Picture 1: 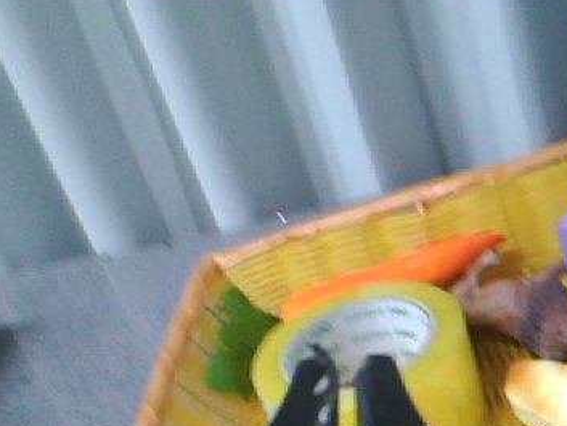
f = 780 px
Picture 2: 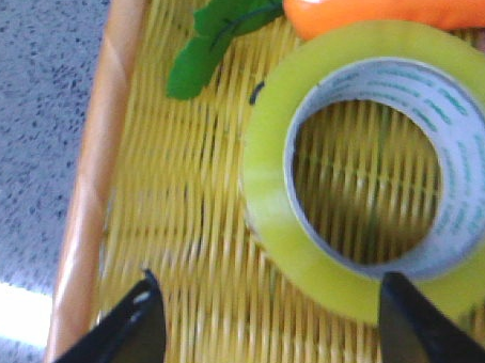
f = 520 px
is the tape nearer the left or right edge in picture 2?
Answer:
Right
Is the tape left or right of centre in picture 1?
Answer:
Right
